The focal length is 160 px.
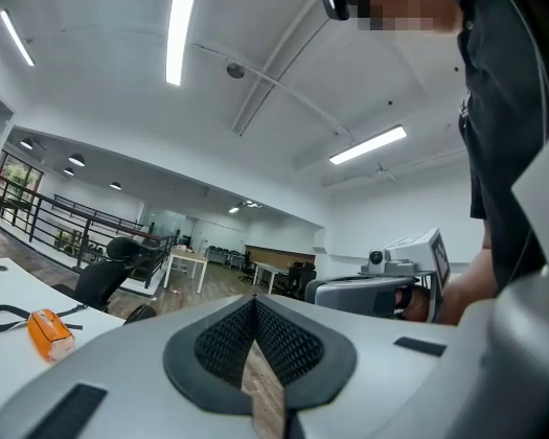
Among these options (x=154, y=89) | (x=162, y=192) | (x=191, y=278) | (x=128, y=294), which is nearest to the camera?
(x=128, y=294)

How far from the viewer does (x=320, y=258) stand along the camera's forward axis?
3.987m

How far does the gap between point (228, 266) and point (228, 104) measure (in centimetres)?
593.2

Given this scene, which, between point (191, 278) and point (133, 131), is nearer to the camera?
point (133, 131)

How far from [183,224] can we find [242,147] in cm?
383.9

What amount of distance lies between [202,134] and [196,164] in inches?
26.65

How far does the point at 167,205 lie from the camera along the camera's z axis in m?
4.444

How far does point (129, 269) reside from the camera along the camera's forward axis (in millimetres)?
642

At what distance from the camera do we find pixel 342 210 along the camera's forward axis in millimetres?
3845

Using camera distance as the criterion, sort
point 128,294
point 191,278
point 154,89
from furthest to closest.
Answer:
point 191,278 → point 154,89 → point 128,294

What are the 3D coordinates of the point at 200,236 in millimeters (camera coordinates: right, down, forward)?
(-2758, 659, 5420)

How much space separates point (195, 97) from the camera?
2.218 meters

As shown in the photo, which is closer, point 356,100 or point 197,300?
point 356,100

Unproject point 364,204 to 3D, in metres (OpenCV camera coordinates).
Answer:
(2.035, -0.334, 3.370)

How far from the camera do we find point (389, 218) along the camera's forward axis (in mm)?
2839

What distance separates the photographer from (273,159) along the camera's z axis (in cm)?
343.2

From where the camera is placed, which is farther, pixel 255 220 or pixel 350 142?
pixel 255 220

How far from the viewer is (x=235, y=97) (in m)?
2.238

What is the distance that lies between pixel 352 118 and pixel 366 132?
350 mm

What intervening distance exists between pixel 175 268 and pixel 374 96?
6061 millimetres

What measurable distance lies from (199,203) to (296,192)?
3.351 m

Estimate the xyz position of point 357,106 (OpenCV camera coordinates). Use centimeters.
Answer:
(129.2, -168.1, 196.4)

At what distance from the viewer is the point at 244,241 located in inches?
243.66
